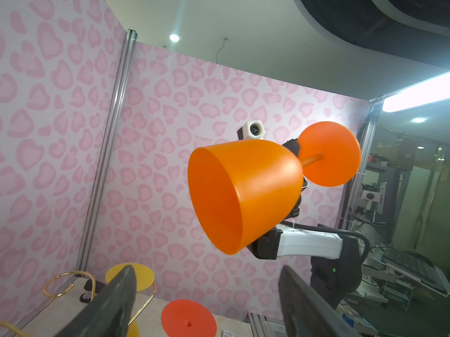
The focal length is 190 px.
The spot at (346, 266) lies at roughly 44cm from the camera.
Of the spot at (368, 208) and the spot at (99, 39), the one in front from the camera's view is the spot at (99, 39).
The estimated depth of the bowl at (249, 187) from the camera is 13cm.
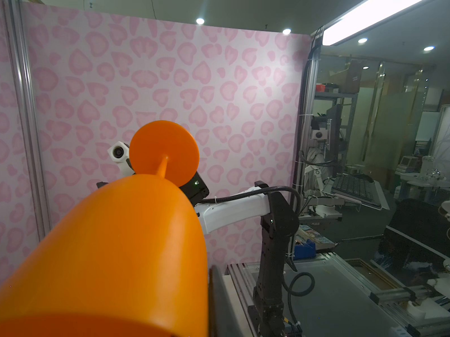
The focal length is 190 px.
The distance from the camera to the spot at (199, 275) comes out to 7cm.
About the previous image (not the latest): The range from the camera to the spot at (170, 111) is 78cm.
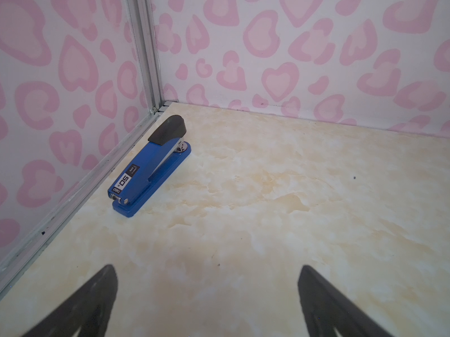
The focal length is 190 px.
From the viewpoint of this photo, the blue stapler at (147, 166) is 23cm away.
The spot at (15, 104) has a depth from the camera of 20cm.
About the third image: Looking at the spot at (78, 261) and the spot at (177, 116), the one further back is the spot at (177, 116).
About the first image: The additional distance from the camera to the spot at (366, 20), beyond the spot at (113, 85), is 137cm.
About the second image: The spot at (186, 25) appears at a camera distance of 66cm.
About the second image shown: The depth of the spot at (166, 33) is 65cm.
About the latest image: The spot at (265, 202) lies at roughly 26cm from the camera.
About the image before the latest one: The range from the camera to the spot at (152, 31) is 64cm.
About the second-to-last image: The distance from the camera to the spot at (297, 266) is 93cm.
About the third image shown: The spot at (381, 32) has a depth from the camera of 35cm.
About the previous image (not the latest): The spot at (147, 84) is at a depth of 67cm.
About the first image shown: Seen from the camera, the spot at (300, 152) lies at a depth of 26cm.
